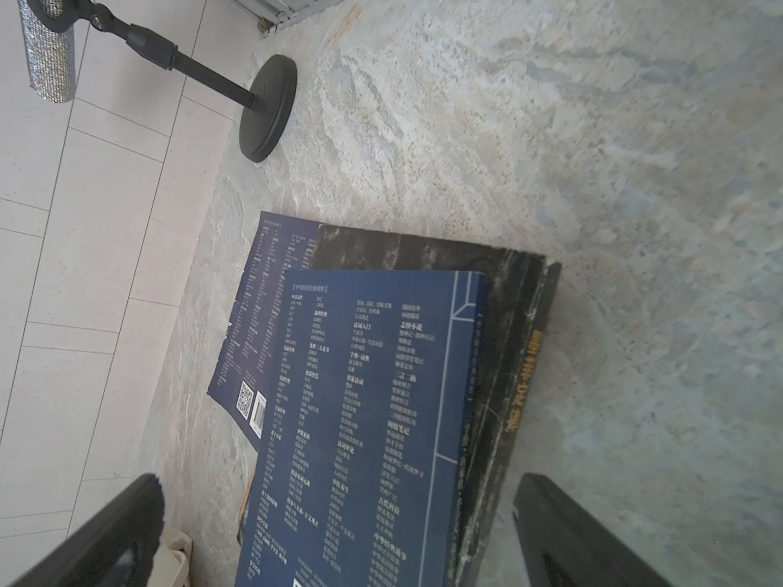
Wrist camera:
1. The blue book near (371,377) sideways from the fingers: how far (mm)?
12 mm right
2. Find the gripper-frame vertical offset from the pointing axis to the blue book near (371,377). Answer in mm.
28 mm down
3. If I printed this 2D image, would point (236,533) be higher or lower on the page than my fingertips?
lower
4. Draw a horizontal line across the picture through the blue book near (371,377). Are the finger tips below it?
yes
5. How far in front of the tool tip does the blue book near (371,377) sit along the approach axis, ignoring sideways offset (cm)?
7.0 cm
